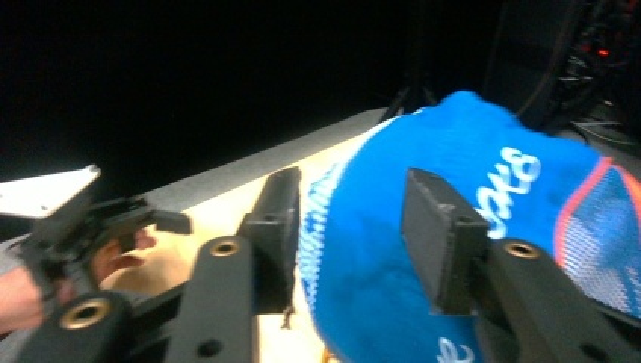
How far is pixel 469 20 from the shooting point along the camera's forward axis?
1.264m

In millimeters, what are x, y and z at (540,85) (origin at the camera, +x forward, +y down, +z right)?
(1222, -359, 826)

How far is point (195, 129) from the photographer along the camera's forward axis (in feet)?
3.841

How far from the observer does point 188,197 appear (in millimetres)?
1289

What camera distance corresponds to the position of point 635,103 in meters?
1.376

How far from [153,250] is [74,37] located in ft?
2.432

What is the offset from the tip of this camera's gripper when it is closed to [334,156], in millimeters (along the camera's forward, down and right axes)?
(460, -49, 17)

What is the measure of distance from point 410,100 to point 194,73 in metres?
0.944

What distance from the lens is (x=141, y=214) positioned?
1.114ft

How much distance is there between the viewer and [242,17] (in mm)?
1036

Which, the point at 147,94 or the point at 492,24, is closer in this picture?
the point at 147,94

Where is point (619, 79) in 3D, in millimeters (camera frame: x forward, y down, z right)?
(1488, -463, 1362)

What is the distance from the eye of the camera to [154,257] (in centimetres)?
42.5

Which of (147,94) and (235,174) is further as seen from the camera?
(235,174)

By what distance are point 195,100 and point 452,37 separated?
1.045m

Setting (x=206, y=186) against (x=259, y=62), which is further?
(x=206, y=186)

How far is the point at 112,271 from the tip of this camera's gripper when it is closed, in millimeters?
373

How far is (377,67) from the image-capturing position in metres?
1.452

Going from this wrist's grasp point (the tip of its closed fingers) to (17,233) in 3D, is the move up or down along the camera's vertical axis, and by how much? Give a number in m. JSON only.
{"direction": "down", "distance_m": 0.036}

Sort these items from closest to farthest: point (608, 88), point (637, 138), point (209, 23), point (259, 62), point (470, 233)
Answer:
point (470, 233) < point (209, 23) < point (259, 62) < point (637, 138) < point (608, 88)

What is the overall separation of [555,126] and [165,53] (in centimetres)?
167.3

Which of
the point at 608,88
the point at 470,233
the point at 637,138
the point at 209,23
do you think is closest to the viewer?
the point at 470,233

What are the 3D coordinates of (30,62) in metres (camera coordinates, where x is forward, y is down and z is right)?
(0.829, -0.300, -0.733)

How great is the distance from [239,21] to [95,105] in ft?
1.632

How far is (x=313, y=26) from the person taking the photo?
1187mm

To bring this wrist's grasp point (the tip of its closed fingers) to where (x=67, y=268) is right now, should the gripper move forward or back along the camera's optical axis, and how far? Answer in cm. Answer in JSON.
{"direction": "forward", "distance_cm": 16.6}

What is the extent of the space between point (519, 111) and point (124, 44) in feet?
4.609
